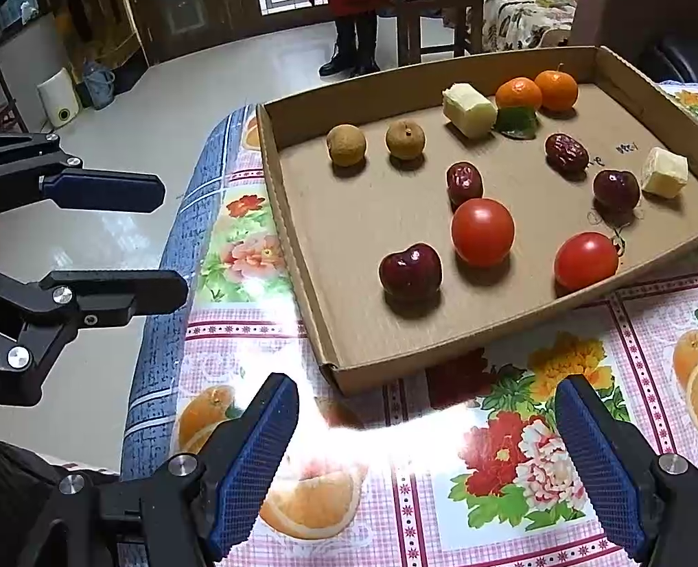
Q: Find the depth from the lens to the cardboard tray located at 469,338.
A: 6.3 in
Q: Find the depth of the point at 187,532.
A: 2.5 in
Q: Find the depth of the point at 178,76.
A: 97.4 in
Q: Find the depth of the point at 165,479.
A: 3.0 in
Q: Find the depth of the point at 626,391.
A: 6.5 in
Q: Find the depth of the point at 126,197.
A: 6.9 in
